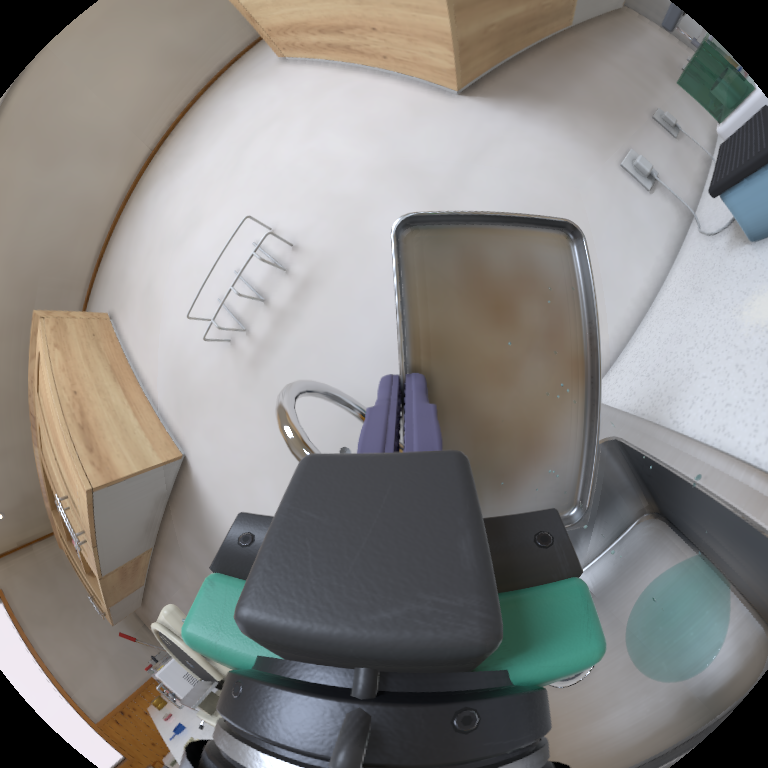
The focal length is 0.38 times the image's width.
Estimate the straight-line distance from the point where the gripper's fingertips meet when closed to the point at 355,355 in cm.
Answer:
35.7

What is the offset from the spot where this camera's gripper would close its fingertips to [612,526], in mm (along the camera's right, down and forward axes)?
(340, 218, 139)

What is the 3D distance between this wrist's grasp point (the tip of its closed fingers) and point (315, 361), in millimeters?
397

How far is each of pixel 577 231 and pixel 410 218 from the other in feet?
0.37

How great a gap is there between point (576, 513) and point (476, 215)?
8.36 inches

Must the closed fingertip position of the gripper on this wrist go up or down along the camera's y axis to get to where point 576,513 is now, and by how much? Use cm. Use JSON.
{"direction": "down", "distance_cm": 9.1}

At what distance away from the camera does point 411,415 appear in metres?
0.12

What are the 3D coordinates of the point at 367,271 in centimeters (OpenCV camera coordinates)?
(-3.0, -20.4, 49.5)

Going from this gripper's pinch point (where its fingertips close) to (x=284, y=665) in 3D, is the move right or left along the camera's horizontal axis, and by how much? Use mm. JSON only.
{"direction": "left", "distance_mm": 26}

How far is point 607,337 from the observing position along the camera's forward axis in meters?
0.40

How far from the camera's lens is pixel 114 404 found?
0.56 meters

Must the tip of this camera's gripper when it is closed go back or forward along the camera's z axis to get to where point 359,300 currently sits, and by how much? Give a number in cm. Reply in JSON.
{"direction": "forward", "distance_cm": 33.5}

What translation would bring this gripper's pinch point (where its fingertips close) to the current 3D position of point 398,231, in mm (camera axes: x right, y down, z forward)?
(-3, -96, -8)

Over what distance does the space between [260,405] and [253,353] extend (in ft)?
0.37

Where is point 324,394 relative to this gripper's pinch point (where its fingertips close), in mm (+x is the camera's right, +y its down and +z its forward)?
(-95, 13, 231)

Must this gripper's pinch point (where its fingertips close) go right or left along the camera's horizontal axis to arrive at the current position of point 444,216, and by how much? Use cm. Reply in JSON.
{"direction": "right", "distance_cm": 2.5}

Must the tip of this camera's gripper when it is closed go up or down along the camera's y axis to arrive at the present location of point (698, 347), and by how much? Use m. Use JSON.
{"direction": "up", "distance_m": 0.046}

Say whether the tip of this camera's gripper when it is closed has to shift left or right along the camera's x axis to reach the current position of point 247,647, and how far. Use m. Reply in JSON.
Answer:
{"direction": "left", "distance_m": 0.036}

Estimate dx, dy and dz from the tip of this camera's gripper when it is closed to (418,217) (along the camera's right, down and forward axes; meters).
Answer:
(0.009, -0.102, -0.015)

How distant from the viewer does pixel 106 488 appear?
414 millimetres
